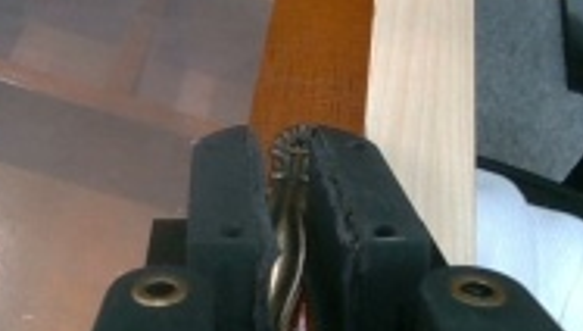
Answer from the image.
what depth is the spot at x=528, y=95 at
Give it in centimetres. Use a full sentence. The distance between the lens and the spot at x=528, y=95 is 136.6 cm.
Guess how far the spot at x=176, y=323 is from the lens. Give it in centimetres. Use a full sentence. Relative to the camera, the spot at x=176, y=323 sits at a depth of 6.7 cm.
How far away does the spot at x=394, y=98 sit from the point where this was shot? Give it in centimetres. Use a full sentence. From the viewpoint of this photo, the spot at x=394, y=98 is 30.3 cm away.
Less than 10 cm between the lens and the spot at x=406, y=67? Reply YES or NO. NO
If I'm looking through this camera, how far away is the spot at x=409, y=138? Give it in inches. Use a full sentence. In camera coordinates, the spot at x=409, y=138 has a depth of 11.6 in.
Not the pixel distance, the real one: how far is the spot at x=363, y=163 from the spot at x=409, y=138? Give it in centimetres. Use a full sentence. As the crow flies, the spot at x=363, y=163 to the spot at x=409, y=138 is 20.1 cm.
